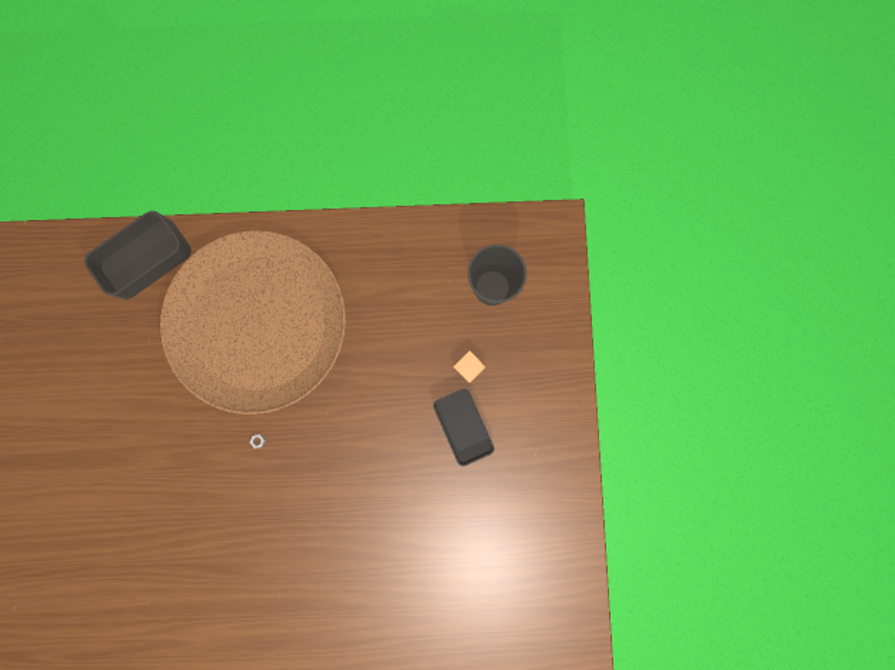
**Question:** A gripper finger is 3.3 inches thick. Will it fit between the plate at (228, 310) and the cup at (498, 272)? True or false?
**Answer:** True

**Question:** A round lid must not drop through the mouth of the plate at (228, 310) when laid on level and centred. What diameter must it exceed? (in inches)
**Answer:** Approximately 9.0 inches

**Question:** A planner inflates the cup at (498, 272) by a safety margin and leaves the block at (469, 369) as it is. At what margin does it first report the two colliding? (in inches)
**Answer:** Approximately 2.5 inches

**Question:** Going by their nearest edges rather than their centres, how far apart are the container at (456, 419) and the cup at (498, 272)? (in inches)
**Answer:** Approximately 4.3 inches

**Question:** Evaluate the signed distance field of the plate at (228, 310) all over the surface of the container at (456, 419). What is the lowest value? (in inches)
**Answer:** Approximately 5.3 inches

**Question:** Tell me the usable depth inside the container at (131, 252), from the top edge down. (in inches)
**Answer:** Approximately 1.3 inches

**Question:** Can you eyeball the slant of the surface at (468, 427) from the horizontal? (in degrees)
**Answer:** Approximately 0°

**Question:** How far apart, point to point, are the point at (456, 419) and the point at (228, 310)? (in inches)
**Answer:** Approximately 12.9 inches

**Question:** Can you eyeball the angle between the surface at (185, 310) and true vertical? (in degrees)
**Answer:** Approximately 62°

